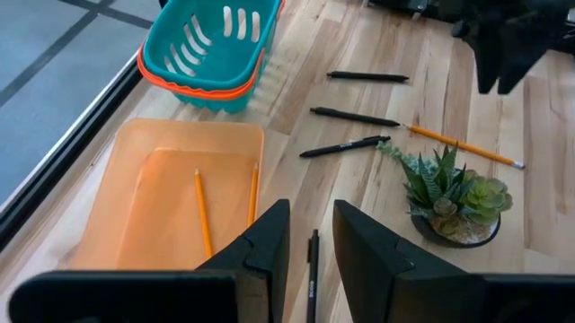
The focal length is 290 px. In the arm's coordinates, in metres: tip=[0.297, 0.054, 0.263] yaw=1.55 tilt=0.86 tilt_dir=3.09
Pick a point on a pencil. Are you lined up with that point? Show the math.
Pencil: at (199, 178)
Going straight down, the gripper lands at: (291, 290)
Gap right in the image: about -0.129 m
Gap up in the image: about 0.144 m
Image right, in the arm's axes = (cos(yaw), sin(yaw)) = (cos(1.55), sin(1.55)) = (0.021, 1.000)
Image up, in the arm's axes = (-sin(yaw), cos(yaw)) = (-1.000, 0.021)
Move = gap right * image right + gap up * image up = -0.129 * (0.021, 1.000) + 0.144 * (-1.000, 0.021) = (-0.147, -0.126) m
Goal = tip + move = (0.297, 0.054) + (-0.147, -0.126) = (0.150, -0.072) m
Distance to move = sqrt((-0.147)^2 + (-0.126)^2) = 0.194 m
Lined up (within 0.02 m)? 0.194 >= 0.02, so no
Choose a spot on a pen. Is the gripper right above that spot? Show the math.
Pen: at (368, 142)
Going straight down, the gripper lands at: (291, 290)
Gap right in the image: about 0.120 m
Gap up in the image: about 0.210 m
Image right, in the arm's axes = (cos(yaw), sin(yaw)) = (cos(1.55), sin(1.55)) = (0.021, 1.000)
Image up, in the arm's axes = (-sin(yaw), cos(yaw)) = (-1.000, 0.021)
Move = gap right * image right + gap up * image up = 0.120 * (0.021, 1.000) + 0.210 * (-1.000, 0.021) = (-0.207, 0.124) m
Goal = tip + move = (0.297, 0.054) + (-0.207, 0.124) = (0.090, 0.178) m
Distance to move = sqrt((-0.207)^2 + 0.124^2) = 0.241 m
Lined up (within 0.02 m)? 0.241 >= 0.02, so no
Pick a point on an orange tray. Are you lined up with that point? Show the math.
Orange tray: at (142, 233)
Going straight down, the gripper lands at: (291, 290)
Gap right in the image: about -0.192 m
Gap up in the image: about 0.067 m
Image right, in the arm's axes = (cos(yaw), sin(yaw)) = (cos(1.55), sin(1.55)) = (0.021, 1.000)
Image up, in the arm's axes = (-sin(yaw), cos(yaw)) = (-1.000, 0.021)
Move = gap right * image right + gap up * image up = -0.192 * (0.021, 1.000) + 0.067 * (-1.000, 0.021) = (-0.071, -0.191) m
Goal = tip + move = (0.297, 0.054) + (-0.071, -0.191) = (0.226, -0.137) m
Distance to move = sqrt((-0.071)^2 + (-0.191)^2) = 0.204 m
Lined up (within 0.02 m)? 0.204 >= 0.02, so no
